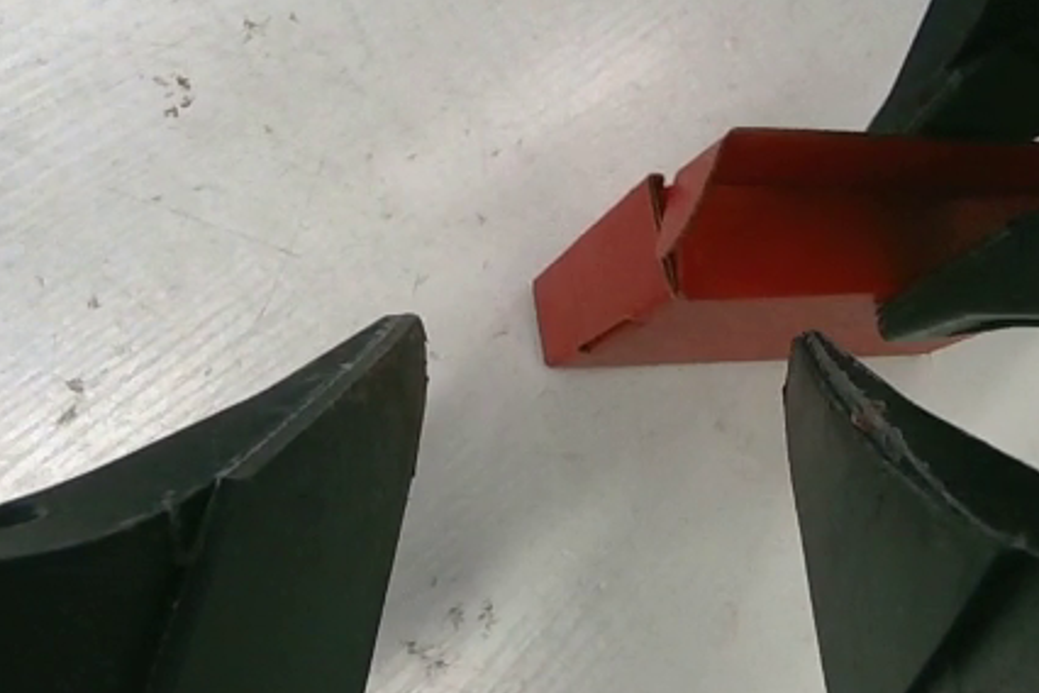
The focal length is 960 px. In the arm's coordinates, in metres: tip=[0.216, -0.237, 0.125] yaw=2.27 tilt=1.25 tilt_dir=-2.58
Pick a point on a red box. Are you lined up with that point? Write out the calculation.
Red box: at (781, 235)
Where the gripper would land if lowered vertically: (459, 432)
Offset right in the picture ≈ 0.050 m
Offset up in the picture ≈ 0.034 m
Picture right, in the arm's axes = (cos(yaw), sin(yaw)) = (cos(2.27), sin(2.27)) = (-0.644, 0.765)
Picture up, in the arm's axes = (-sin(yaw), cos(yaw)) = (-0.765, -0.644)
Move = offset right × picture right + offset up × picture up = 0.050 × (-0.644, 0.765) + 0.034 × (-0.765, -0.644) = (-0.058, 0.016) m
Goal = tip + move = (0.216, -0.237) + (-0.058, 0.016) = (0.158, -0.221) m
Distance to move = √((-0.058)² + 0.016²) = 0.060 m
Lined up (within 0.02 m)? 0.060 ≥ 0.02, so no
